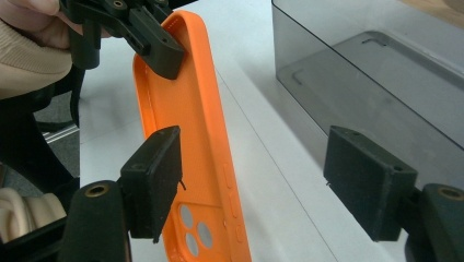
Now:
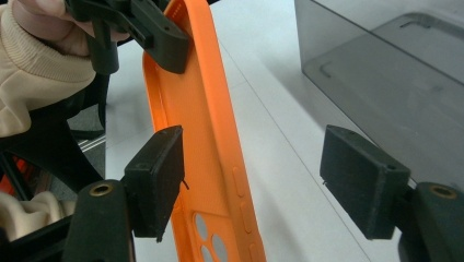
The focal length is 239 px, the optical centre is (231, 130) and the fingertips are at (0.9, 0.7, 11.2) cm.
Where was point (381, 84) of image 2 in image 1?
[343, 95]
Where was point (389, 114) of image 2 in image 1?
[349, 120]
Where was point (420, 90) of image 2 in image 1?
[375, 100]
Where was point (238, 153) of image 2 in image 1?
[227, 152]
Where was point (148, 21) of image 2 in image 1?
[146, 31]
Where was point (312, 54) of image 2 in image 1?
[285, 61]
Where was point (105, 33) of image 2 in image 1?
[96, 33]
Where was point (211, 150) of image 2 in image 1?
[201, 148]
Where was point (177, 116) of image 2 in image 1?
[167, 116]
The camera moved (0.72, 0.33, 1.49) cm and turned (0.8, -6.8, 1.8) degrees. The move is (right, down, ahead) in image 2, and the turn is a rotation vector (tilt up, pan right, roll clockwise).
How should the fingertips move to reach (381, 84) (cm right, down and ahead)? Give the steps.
In image 1: (343, 95)
Lens distortion: small
With the camera's turn undone = (343, 95) rotated by (-0.8, 6.8, -1.8) degrees = (378, 92)
Parallax in y = 92 − 84 = 8 px, too small to triangulate
Estimated depth ≈ 16.3 cm
Right of the camera = (x − centre x) × depth ÷ focal length = (381 − 231) × 16.3 ÷ 239 = 10.2 cm
Down from the camera = (y − centre y) × depth ÷ focal length = (84 − 130) × 16.3 ÷ 239 = -3.1 cm
From the fingertips = (right, down, depth) − fingertips = (10.2, -3.1, 16.3) − (0.9, 0.7, 11.2) = (9.3, -3.8, 5.1) cm
If I closed now, would that point be between the fingertips? no
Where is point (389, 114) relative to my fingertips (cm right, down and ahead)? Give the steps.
In image 1: (349, 120)
Lens distortion: small
With the camera's turn undone = (349, 120) rotated by (-0.8, 6.8, -1.8) degrees = (386, 118)
Parallax in y = 118 − 114 = 4 px, too small to triangulate
Estimated depth ≈ 17.2 cm
Right of the camera = (x − centre x) × depth ÷ focal length = (389 − 231) × 17.2 ÷ 239 = 11.4 cm
Down from the camera = (y − centre y) × depth ÷ focal length = (114 − 130) × 17.2 ÷ 239 = -1.2 cm
From the fingertips = (right, down, depth) − fingertips = (11.4, -1.2, 17.2) − (0.9, 0.7, 11.2) = (10.5, -1.9, 6.0) cm
If I closed now, would that point be between the fingertips? no
